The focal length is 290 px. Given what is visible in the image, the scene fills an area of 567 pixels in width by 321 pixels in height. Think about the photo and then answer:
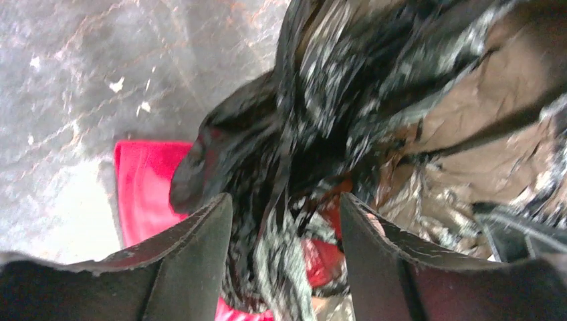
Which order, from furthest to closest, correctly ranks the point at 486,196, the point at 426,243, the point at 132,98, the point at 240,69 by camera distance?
the point at 240,69, the point at 132,98, the point at 486,196, the point at 426,243

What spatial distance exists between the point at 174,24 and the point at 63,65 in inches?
3.45

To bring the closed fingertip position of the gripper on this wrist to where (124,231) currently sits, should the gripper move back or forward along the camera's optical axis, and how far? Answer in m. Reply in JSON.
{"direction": "forward", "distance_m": 0.077}

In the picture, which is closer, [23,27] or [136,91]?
[23,27]

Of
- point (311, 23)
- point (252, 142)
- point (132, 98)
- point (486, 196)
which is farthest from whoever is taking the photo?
point (132, 98)

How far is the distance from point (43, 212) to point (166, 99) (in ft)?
0.38

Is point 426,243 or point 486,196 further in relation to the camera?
point 486,196

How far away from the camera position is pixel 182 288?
76 millimetres

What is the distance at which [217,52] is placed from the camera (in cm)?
26.9

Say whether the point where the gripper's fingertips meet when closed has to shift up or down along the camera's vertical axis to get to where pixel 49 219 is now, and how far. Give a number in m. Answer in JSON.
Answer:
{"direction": "down", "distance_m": 0.021}

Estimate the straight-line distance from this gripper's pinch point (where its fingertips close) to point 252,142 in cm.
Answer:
3.9

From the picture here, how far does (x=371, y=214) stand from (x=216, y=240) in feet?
0.20

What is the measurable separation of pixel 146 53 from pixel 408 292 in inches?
9.34

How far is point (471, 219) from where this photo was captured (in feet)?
0.66

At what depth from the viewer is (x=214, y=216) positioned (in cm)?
10.9

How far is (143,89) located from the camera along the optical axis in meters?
0.22

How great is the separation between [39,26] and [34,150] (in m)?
0.08

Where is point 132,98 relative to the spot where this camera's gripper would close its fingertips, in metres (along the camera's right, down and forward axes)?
(-0.117, -0.067, 0.071)

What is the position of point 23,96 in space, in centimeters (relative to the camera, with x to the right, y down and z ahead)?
(-16.0, -3.9, 17.3)

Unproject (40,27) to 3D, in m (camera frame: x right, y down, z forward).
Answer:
(-0.150, -0.081, 0.174)

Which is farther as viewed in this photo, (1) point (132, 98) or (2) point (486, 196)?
(1) point (132, 98)

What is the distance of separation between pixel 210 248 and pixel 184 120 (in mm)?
179

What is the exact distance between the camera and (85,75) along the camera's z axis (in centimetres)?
19.4

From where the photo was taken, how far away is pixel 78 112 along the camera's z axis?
19.5 cm

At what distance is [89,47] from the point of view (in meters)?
0.19

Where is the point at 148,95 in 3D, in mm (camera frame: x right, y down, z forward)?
(-111, -52, 228)

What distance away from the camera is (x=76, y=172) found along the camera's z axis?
7.86 inches
